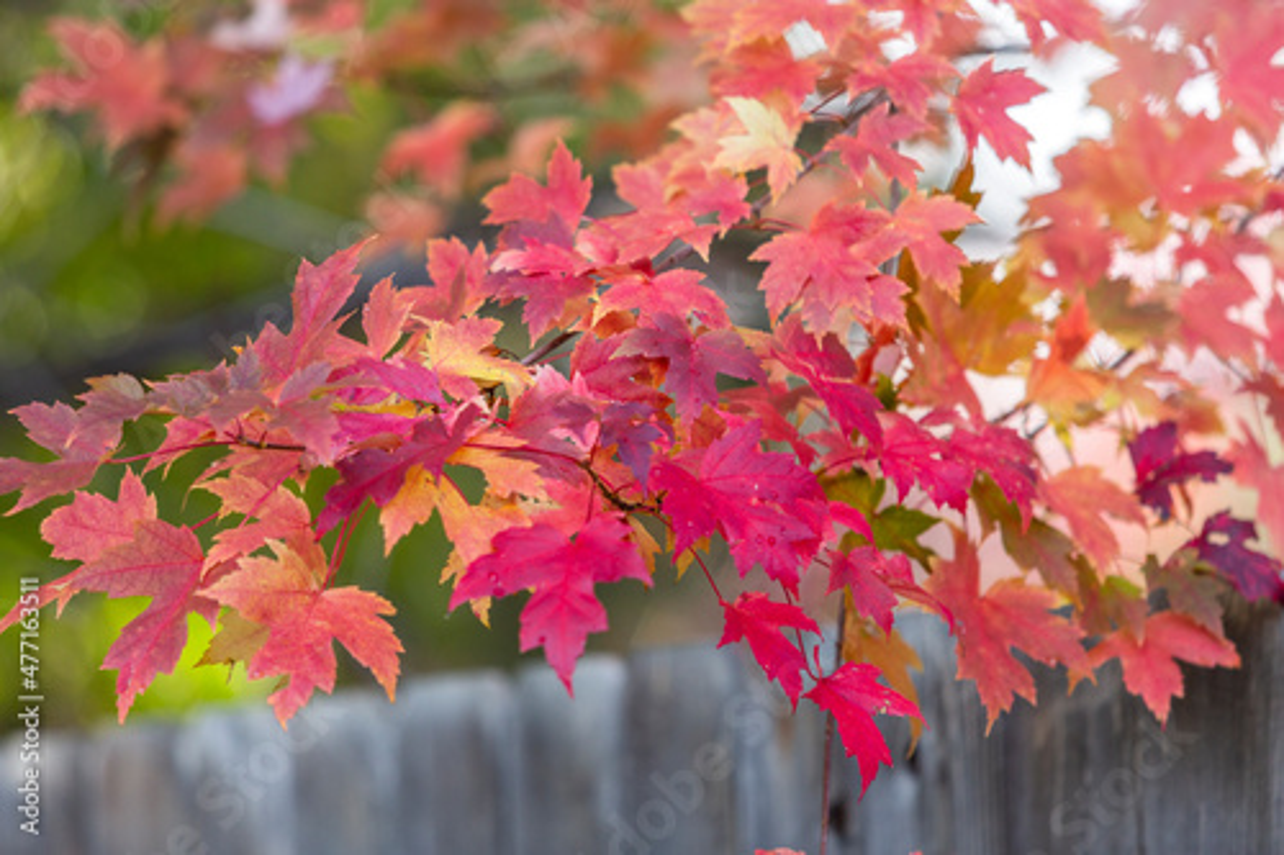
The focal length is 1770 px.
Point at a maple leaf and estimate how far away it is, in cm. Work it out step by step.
Location: (555, 584)
Opposite edges: (450, 607), (640, 561)
Apparent size = sqrt((640 - 450)**2 + (607 - 561)**2) = 195 px
True size ~ 9.0 cm
Distance = focal length * true size / apparent size = 1770 * 9.0 / 195 = 81.7 cm
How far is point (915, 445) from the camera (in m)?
0.962
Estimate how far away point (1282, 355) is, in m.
1.091
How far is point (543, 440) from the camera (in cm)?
83.8
